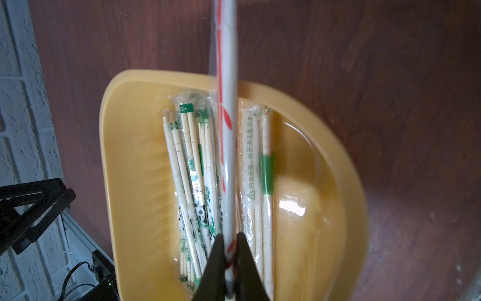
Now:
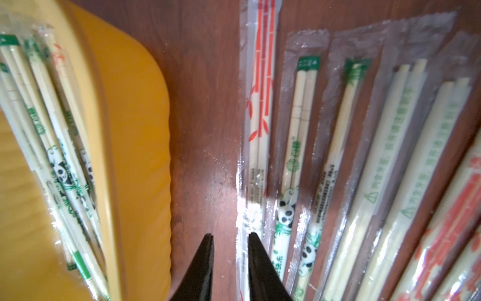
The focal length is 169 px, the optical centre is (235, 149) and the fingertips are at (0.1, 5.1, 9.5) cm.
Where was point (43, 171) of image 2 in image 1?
[189, 210]
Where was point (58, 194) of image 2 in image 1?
[196, 230]
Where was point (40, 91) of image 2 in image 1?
[199, 147]
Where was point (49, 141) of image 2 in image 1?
[197, 187]
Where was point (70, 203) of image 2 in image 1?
[202, 238]
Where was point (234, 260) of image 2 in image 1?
out of view
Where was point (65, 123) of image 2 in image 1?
[214, 176]
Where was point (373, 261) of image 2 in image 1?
out of view
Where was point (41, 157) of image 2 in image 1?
[188, 198]
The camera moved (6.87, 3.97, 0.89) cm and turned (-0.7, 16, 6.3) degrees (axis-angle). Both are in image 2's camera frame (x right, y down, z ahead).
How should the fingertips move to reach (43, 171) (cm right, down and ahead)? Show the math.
In image 1: (189, 210)
Lens distortion: small
Corrected for the turn = (189, 210) rotated by (0.7, -16, -6.3) degrees = (141, 223)
Parallax in x = 141 - 43 = 98 px
Pixels from centre = 141 - 235 = -94 px
Depth = (focal length · move right - pixels from centre · move ahead) / parallax = (169 · 6.87 - (-94) · 0.89) / 98 = (1161.03 - (-83.66)) / 98 = 1244.69 / 98 = 12.7 cm
Right of the camera = (x - centre x) · depth / focal length = (43 - 235) · 12.7 / 169 = -14.4 cm
Down from the camera = (y - centre y) · depth / focal length = (171 - 149) · 12.7 / 169 = 1.7 cm
Offset = (right, down, depth) - fingertips = (-14.4, 1.7, 12.7) - (0.1, 5.1, 9.5) = (-14.5, -3.4, 3.2) cm
Is that point where the fingertips would close? no
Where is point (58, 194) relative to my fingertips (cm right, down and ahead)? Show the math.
In image 1: (196, 230)
Lens distortion: small
Corrected for the turn = (196, 230) rotated by (0.7, -16, -6.3) degrees = (152, 243)
Parallax in x = 152 - 58 = 94 px
Pixels from centre = 152 - 235 = -83 px
Depth = (focal length · move right - pixels from centre · move ahead) / parallax = (169 · 6.87 - (-83) · 0.89) / 94 = (1161.03 - (-73.87)) / 94 = 1234.9 / 94 = 13.1 cm
Right of the camera ≈ -13.8 cm
Down from the camera ≈ 3.3 cm
Offset = (right, down, depth) - fingertips = (-13.8, 3.3, 13.1) - (0.1, 5.1, 9.5) = (-13.9, -1.8, 3.6) cm
Is that point where the fingertips would close? no
